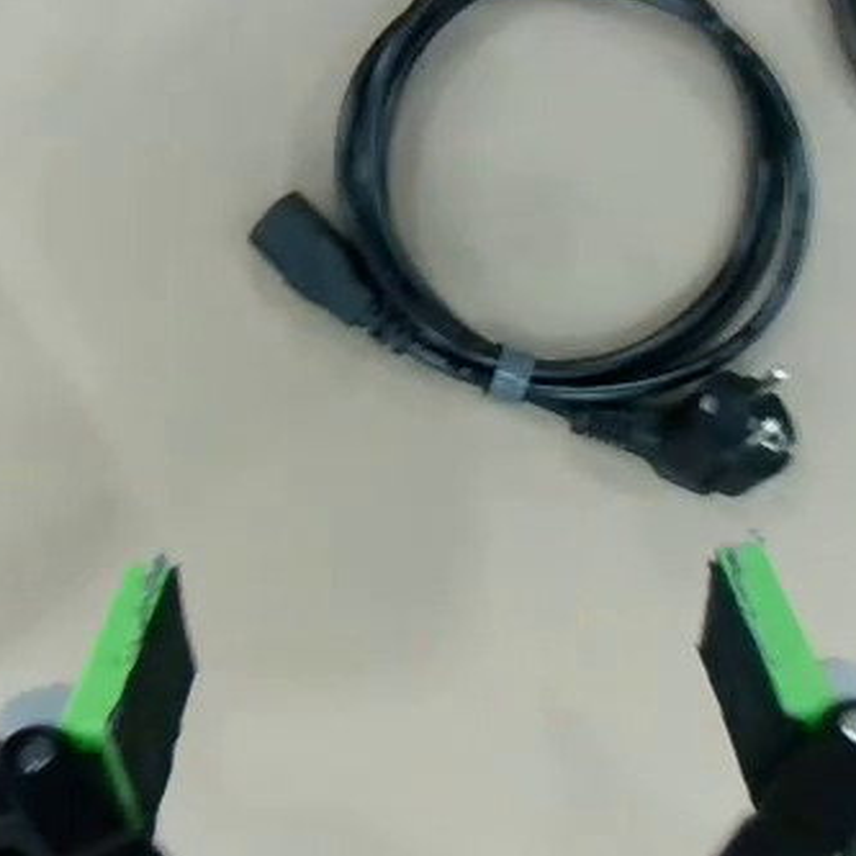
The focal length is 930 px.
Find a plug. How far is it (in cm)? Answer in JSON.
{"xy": [718, 440], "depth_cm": 26.9}
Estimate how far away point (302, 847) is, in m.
0.303
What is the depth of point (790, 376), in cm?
30.4
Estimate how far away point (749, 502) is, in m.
0.304
